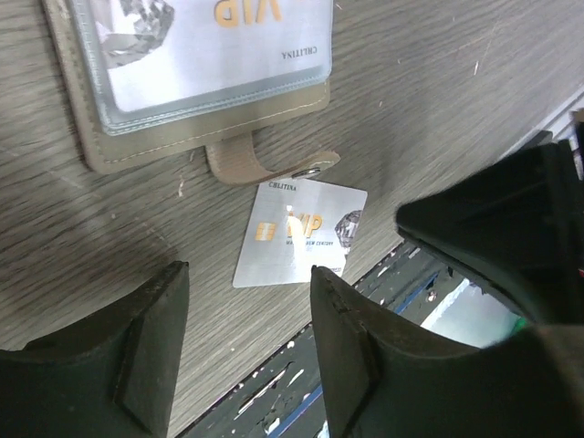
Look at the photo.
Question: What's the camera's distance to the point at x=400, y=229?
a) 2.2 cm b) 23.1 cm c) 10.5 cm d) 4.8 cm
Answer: b

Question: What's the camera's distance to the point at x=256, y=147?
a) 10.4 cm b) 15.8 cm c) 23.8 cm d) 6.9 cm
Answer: b

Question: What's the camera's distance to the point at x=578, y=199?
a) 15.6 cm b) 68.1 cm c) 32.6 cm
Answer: a

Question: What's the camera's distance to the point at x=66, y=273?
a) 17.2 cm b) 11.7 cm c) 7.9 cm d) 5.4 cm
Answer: b

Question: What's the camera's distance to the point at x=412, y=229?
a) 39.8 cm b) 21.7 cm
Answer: b

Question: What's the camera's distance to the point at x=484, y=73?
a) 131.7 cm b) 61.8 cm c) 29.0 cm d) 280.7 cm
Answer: c

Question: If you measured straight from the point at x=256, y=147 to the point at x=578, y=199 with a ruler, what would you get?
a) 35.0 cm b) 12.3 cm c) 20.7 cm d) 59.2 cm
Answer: b

